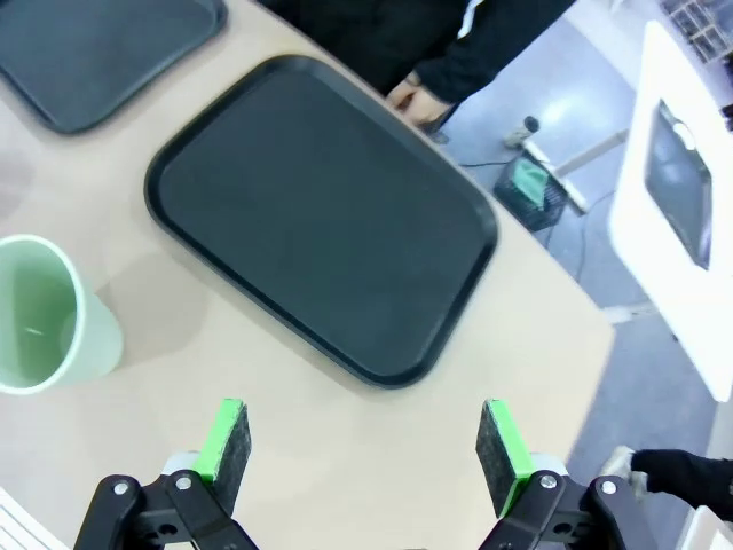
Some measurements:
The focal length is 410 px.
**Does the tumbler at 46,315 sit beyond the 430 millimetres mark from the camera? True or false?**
False.

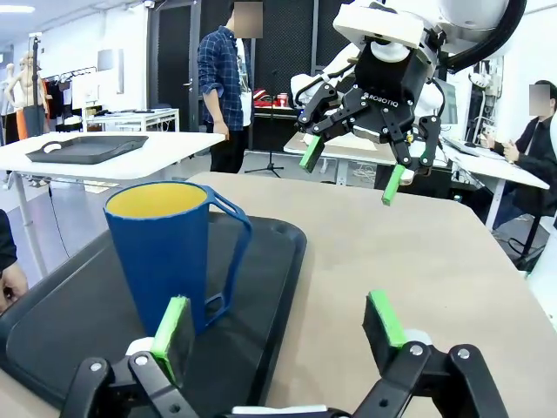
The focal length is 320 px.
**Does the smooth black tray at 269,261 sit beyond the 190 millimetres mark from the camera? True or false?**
True.

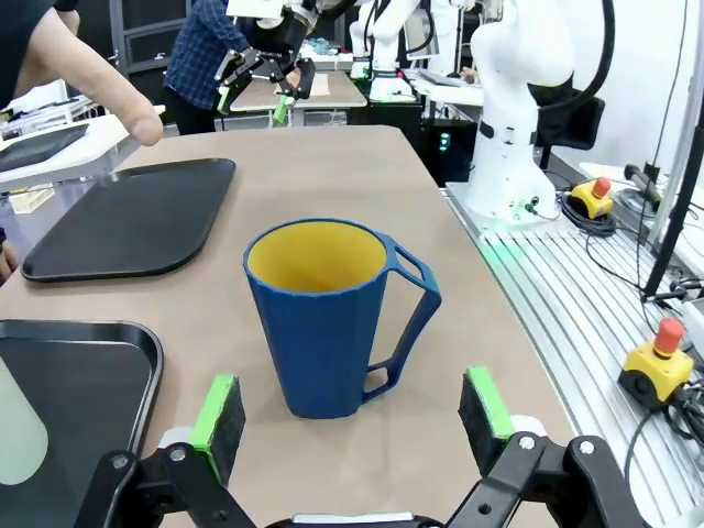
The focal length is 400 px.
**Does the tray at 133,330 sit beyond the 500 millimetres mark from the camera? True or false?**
False.

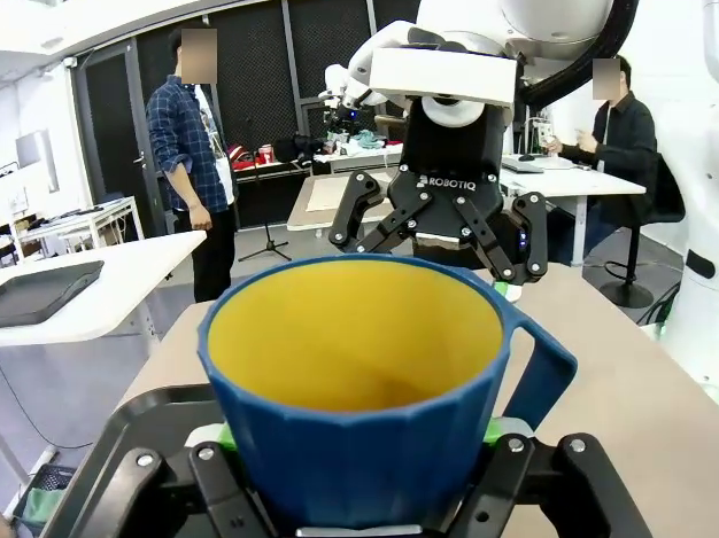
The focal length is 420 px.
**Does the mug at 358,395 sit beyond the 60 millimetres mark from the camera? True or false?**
True.

